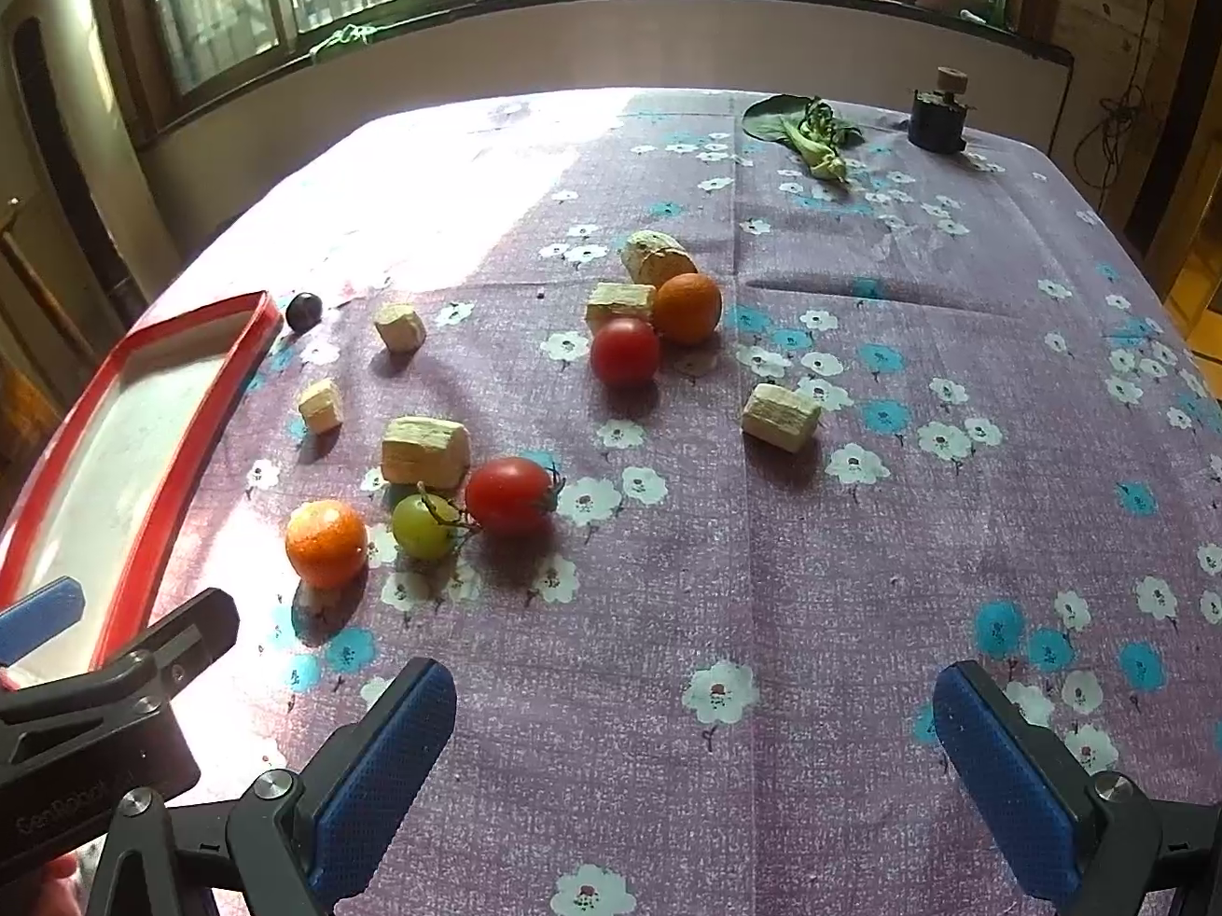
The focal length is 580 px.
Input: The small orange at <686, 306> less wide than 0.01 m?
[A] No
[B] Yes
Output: A
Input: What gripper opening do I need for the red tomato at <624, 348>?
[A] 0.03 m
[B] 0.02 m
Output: A
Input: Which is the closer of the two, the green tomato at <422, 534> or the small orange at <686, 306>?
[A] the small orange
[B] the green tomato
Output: B
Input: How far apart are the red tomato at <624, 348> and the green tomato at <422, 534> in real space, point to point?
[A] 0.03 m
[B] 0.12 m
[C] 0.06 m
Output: B
